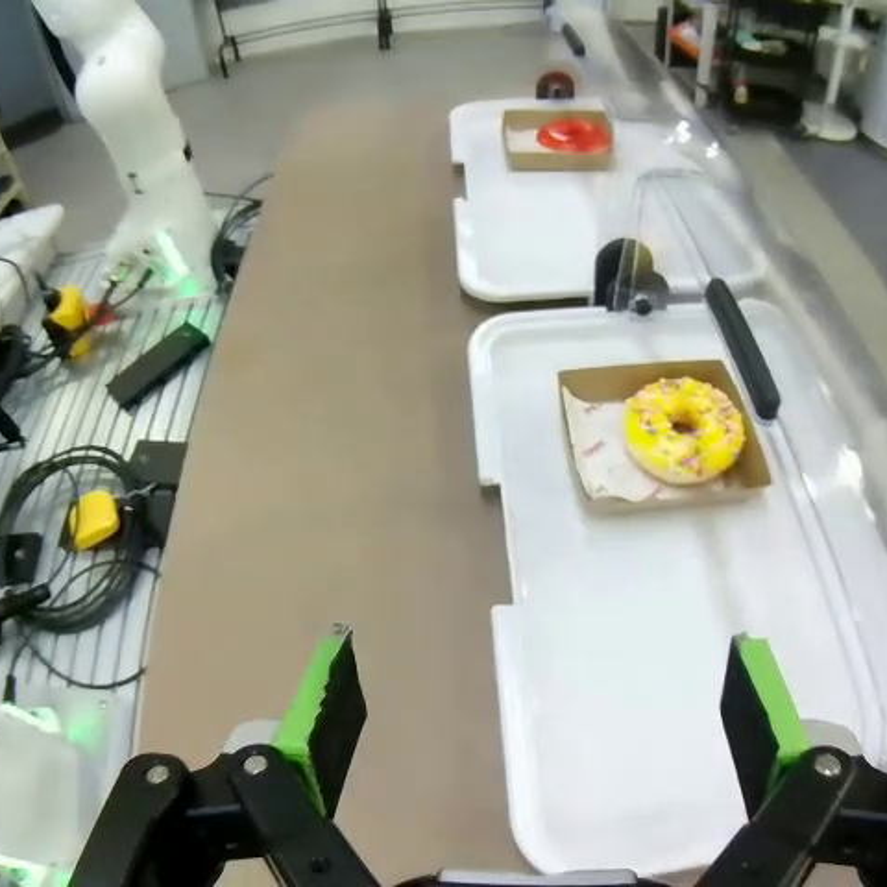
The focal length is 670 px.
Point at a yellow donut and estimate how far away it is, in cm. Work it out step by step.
Location: (686, 435)
Edges: (627, 430), (743, 430)
Span in the image = 743 - 627 = 116 px
Actual span ~ 9.0 cm
Depth = focal length * actual span / span in the image = 670 * 9.0 / 116 = 52.0 cm
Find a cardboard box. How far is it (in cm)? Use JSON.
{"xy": [518, 121], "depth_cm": 84.1}
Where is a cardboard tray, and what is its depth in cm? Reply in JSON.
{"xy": [597, 383], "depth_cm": 53.7}
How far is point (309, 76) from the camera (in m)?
3.128
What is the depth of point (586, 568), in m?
0.459
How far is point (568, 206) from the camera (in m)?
0.731
